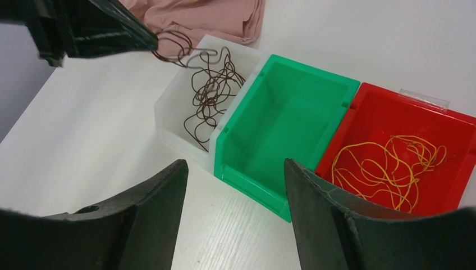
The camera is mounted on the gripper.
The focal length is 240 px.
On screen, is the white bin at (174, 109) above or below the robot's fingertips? Above
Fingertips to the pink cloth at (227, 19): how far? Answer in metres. About 0.392 m
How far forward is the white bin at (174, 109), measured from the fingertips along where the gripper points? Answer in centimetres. About 19.3 cm
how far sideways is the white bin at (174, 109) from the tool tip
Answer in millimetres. 97 mm left
